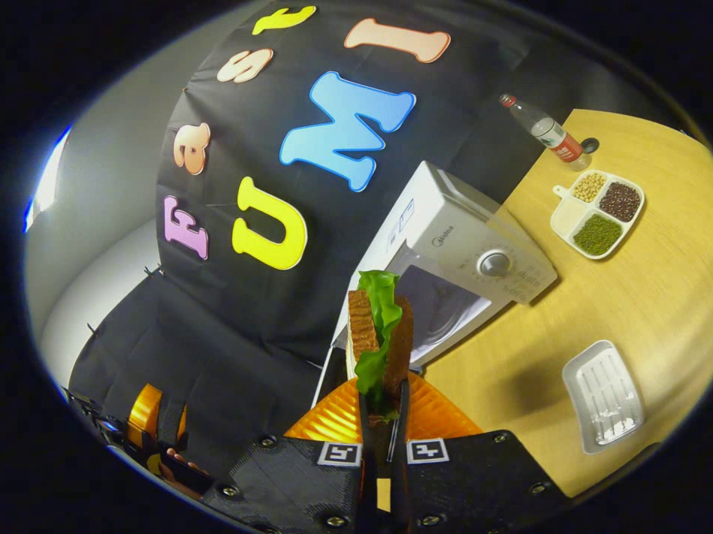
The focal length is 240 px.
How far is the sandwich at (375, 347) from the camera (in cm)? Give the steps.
Actual size ≈ 3.6 cm
Edge pixels: (347, 347), (411, 349)
Apparent size = √((411 - 347)² + (349 - 347)²) = 64 px
Distance from the camera = focal length × actual size / apparent size = 240 × 3.6 / 64 = 13.5 cm
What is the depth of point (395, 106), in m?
0.46
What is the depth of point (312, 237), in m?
0.71
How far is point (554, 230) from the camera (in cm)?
33.4
